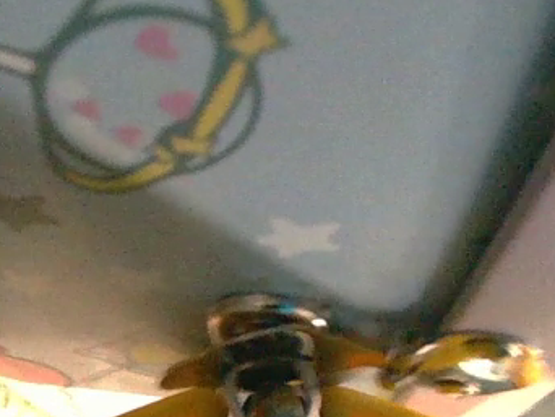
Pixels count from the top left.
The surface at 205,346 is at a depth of 3 in.
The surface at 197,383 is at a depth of 4 in.
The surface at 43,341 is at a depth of 3 in.
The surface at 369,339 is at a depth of 3 in.
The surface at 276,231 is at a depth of 2 in.
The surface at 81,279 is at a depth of 3 in.
